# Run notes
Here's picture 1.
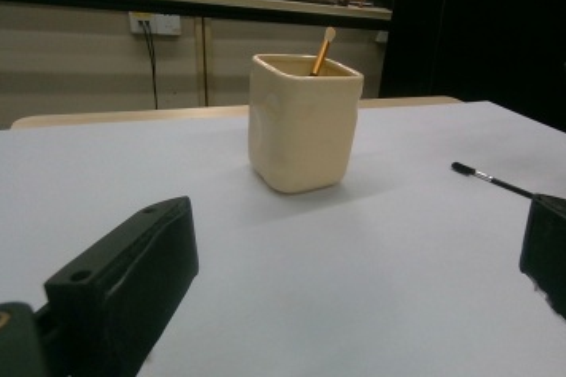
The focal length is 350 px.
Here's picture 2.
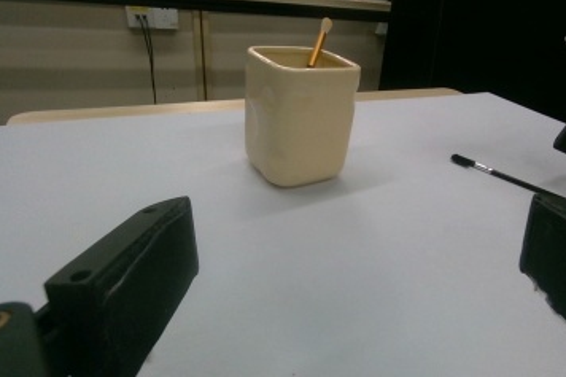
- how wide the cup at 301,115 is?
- 97 mm.
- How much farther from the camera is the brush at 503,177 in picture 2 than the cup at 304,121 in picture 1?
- 112 mm.
